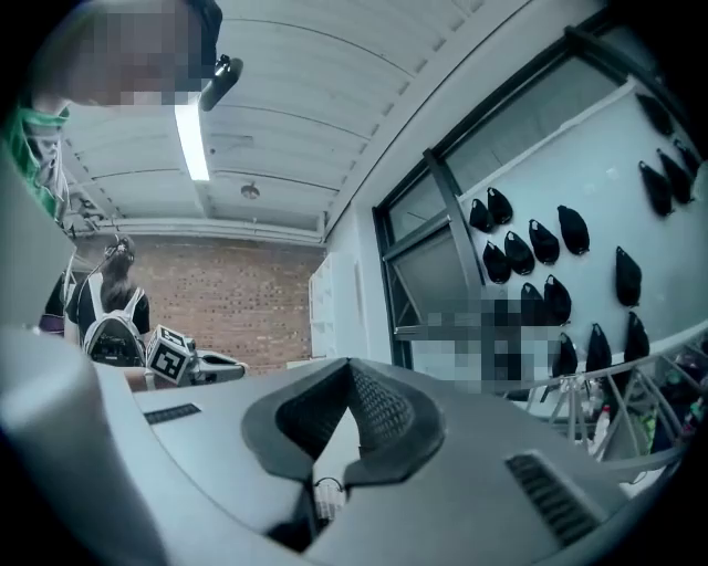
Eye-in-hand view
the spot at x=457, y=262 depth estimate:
1.2 m
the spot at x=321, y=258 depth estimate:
2.9 m
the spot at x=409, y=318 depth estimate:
1.7 m
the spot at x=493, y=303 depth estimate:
0.8 m
